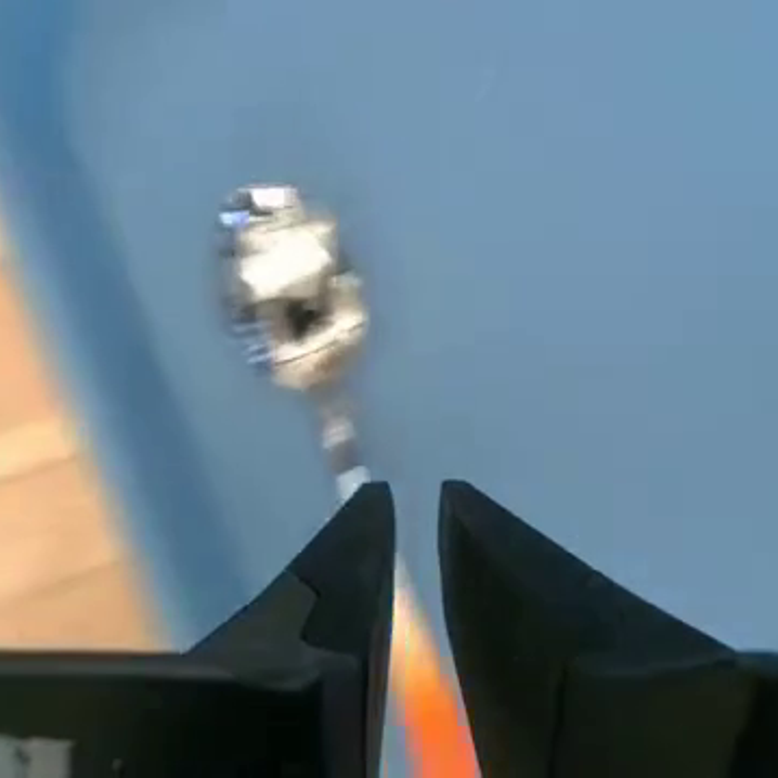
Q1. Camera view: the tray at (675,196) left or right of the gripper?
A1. right

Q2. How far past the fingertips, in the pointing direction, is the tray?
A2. approx. 0.105 metres

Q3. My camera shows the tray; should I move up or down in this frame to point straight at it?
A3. up

